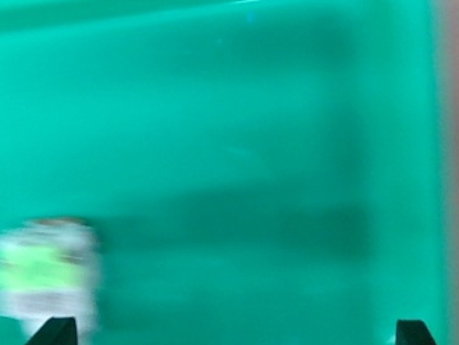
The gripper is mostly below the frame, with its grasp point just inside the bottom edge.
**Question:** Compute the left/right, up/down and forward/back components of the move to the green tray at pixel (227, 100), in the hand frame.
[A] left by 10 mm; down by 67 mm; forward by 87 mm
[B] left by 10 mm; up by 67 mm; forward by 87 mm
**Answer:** [B]

